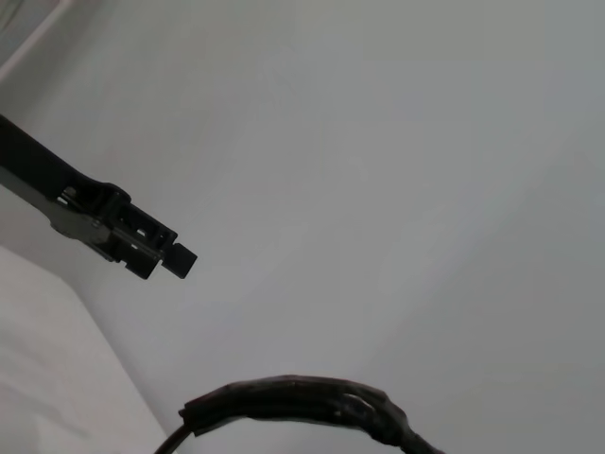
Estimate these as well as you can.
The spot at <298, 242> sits 61.7 centimeters from the camera.
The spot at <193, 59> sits 90.3 centimeters from the camera.
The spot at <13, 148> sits 35.9 centimeters from the camera.
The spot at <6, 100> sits 121.8 centimeters from the camera.
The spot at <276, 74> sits 77.5 centimeters from the camera.
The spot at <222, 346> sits 60.2 centimeters from the camera.
